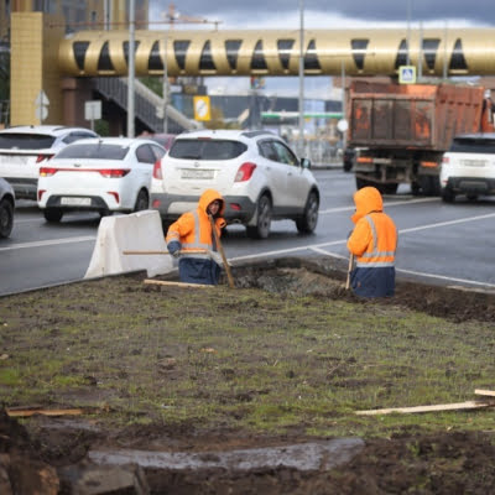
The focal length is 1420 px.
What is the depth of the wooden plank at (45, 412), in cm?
719.5
